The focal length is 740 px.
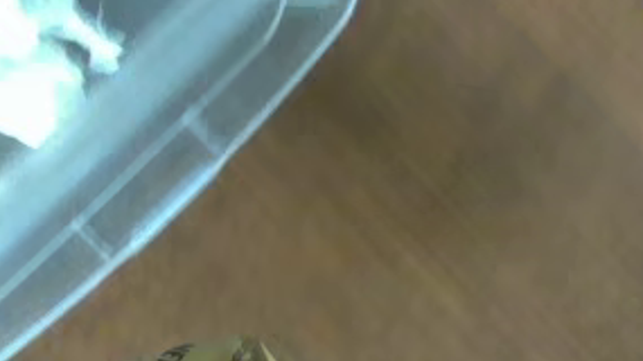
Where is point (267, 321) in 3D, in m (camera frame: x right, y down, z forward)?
(-0.017, 0.045, 0.230)

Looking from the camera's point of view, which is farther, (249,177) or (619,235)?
(619,235)

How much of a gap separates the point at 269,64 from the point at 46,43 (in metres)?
0.072

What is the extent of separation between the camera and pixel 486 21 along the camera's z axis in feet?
0.870

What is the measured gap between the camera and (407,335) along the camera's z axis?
0.785 ft

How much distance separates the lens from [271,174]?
0.238 m

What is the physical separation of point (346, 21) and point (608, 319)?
13.2 cm

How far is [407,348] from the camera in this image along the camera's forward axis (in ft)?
0.783

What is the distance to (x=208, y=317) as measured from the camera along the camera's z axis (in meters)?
0.225

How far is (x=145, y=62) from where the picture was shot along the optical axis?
22.7 cm

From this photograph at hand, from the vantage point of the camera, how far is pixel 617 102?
0.271 meters

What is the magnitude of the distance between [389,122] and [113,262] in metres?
0.101

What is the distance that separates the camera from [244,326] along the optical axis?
22.8cm

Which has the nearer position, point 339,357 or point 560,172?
point 339,357

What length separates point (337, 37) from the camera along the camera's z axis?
25.2cm

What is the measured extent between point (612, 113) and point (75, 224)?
0.183 metres

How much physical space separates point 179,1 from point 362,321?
11.7cm

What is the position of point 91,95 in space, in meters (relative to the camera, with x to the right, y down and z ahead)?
(-0.067, -0.025, 0.211)

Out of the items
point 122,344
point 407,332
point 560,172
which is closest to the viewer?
point 122,344

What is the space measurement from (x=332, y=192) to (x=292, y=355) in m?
0.054

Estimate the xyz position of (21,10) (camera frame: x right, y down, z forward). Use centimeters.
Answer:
(-8.3, -4.7, 19.8)

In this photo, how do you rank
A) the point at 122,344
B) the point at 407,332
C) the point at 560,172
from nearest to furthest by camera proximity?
the point at 122,344
the point at 407,332
the point at 560,172

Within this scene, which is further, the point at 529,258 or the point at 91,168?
the point at 529,258
